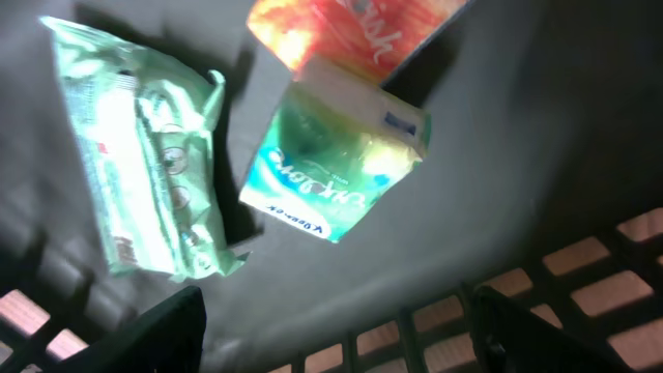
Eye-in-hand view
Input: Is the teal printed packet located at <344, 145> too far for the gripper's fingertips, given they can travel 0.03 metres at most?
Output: Yes
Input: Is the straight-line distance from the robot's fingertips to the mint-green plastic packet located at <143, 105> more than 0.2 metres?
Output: No
